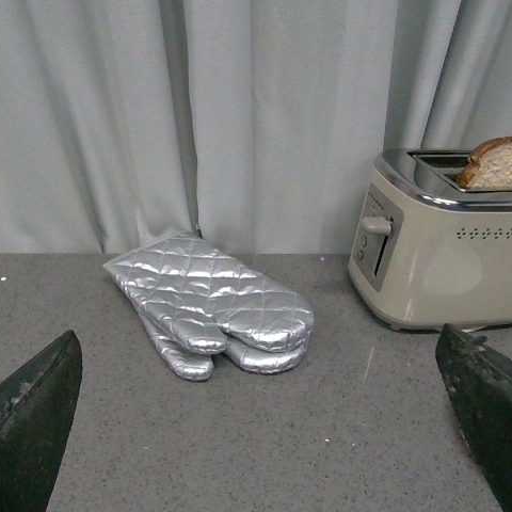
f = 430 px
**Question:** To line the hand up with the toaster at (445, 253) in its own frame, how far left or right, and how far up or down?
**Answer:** You'd move 238 mm to the right and 151 mm down.

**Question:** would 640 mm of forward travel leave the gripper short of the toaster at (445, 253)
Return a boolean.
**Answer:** false

